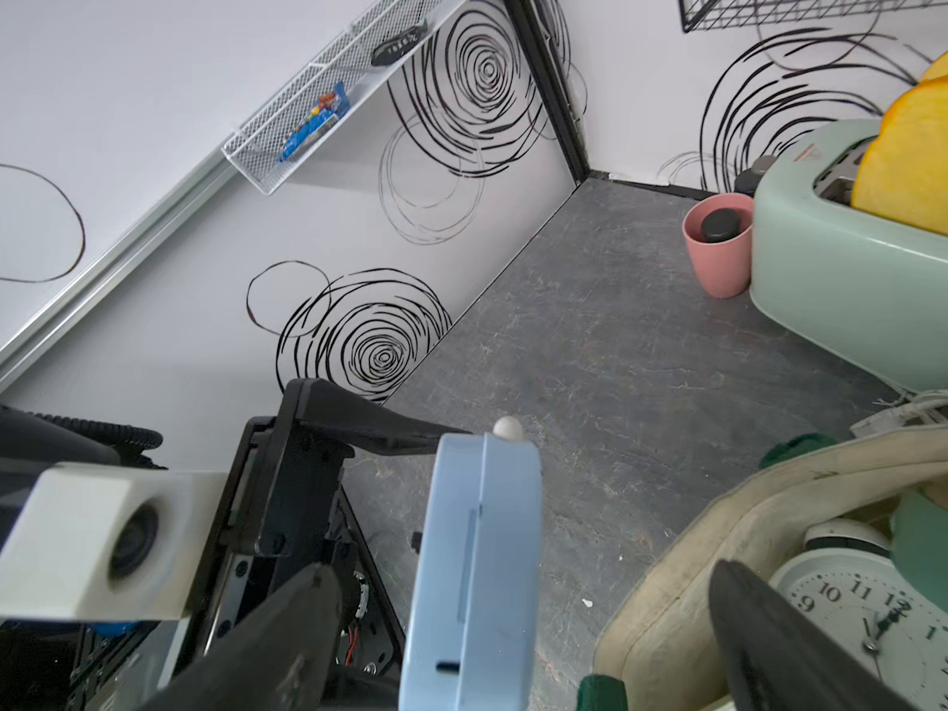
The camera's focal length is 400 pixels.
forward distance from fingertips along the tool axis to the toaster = 222 mm.
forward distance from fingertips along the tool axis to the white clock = 100 mm.
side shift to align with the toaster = Right by 309 mm.
